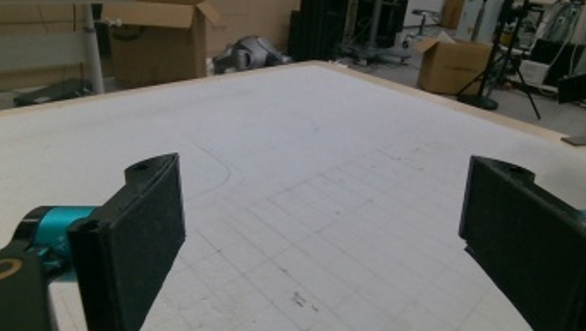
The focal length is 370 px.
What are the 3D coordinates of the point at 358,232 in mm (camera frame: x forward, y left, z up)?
(244, -43, -43)

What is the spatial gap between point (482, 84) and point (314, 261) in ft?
9.13

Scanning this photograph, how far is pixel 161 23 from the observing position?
1998mm

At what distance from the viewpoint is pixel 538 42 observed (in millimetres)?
2951

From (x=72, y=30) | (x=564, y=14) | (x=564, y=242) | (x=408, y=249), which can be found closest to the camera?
(x=564, y=242)

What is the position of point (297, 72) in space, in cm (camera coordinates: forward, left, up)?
(59.3, -0.6, 14.9)

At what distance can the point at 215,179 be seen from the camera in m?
0.29

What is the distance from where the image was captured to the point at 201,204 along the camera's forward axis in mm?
254

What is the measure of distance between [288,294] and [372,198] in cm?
11.9

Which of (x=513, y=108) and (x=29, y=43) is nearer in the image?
(x=29, y=43)

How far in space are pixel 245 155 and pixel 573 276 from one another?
277 millimetres

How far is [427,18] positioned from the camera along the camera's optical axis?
4248 mm

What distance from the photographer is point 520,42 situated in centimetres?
314.9

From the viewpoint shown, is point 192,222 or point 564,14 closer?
point 192,222

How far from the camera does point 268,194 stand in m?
0.27

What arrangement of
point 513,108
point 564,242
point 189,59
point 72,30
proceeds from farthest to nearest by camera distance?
point 513,108, point 189,59, point 72,30, point 564,242

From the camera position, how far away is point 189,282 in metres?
0.20

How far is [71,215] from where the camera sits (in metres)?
0.08

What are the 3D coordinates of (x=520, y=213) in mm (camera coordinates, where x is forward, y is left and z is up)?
(78, -47, -10)

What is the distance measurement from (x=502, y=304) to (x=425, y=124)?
27.7 centimetres

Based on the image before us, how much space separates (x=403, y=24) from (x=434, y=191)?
3997 mm

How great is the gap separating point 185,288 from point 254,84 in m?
0.37

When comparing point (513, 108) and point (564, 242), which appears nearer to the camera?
point (564, 242)
